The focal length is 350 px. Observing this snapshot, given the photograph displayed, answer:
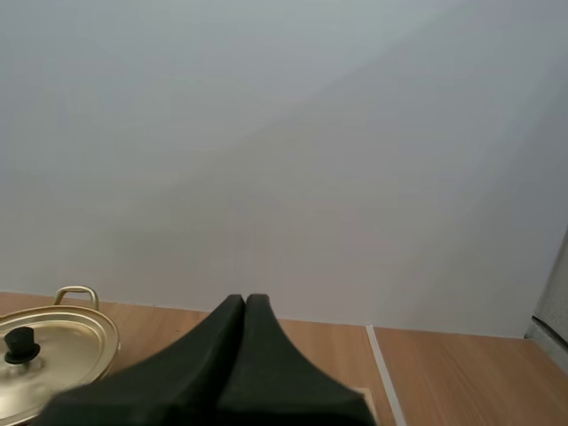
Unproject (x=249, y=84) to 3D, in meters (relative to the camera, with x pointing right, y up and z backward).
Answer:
(-0.046, 0.168, -0.438)

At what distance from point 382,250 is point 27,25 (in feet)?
1.80

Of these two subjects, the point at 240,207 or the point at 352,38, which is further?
the point at 240,207

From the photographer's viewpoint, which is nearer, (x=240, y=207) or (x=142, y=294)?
(x=240, y=207)

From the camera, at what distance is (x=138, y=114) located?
1.488ft

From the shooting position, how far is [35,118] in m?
0.46

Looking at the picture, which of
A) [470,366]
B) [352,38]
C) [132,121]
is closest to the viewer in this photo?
[352,38]

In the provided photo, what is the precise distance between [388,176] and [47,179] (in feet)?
1.58

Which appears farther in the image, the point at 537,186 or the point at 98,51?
the point at 537,186

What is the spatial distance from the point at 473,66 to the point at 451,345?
1.318 ft

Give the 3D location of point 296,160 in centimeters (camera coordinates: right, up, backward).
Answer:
(1.5, 7.7, -46.9)

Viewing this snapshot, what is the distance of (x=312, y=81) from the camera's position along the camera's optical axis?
0.43 m

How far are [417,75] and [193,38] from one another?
282mm

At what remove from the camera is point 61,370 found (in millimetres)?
329

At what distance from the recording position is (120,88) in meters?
0.44

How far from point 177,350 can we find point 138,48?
1.493ft

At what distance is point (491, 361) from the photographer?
1.642ft

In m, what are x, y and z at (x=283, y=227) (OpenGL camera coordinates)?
(-0.004, -0.016, -0.503)

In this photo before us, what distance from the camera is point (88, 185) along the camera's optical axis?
48.9cm

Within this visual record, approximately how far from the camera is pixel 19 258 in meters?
0.54

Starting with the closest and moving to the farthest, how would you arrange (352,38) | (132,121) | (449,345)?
(352,38) → (132,121) → (449,345)

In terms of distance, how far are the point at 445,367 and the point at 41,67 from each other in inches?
26.54

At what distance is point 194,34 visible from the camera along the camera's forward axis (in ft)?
1.38
